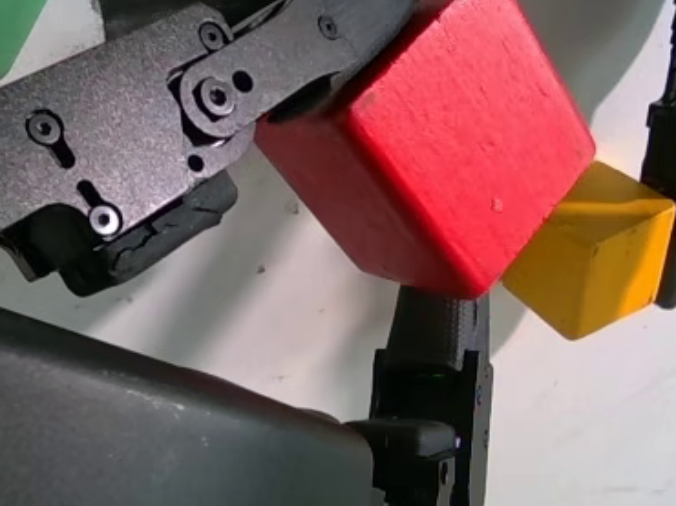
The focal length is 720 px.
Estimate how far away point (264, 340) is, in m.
0.28
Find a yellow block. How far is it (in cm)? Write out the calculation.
Pixel: (587, 271)
Opposite edges: (550, 324), (653, 192)
Apparent size = √((653 - 550)² + (324 - 192)²) = 167 px
Real size ≈ 6.4 cm
Distance = focal length × real size / apparent size = 720 × 6.4 / 167 = 27.6 cm
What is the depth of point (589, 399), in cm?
41.2
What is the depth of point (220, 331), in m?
0.26
